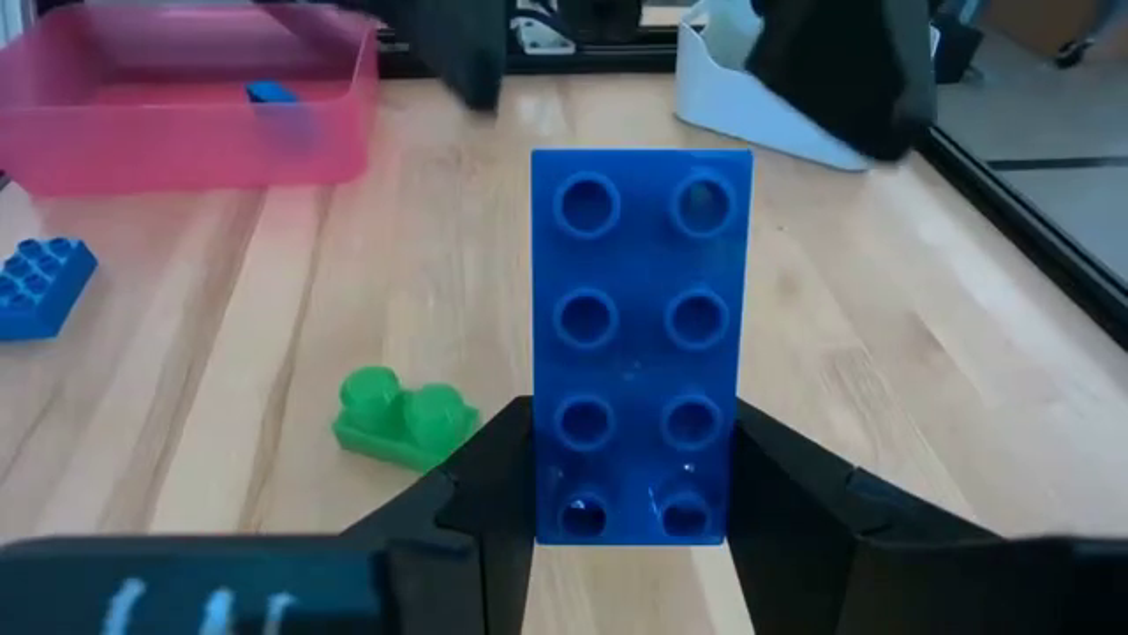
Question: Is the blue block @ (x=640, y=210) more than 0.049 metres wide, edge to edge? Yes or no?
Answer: No.

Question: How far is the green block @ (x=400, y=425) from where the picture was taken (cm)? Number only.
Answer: 26.3

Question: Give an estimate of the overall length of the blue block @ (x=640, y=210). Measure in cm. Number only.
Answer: 6.1

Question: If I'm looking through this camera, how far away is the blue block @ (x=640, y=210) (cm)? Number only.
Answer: 8.2

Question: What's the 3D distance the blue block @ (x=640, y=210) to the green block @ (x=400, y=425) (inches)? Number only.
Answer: 8.3

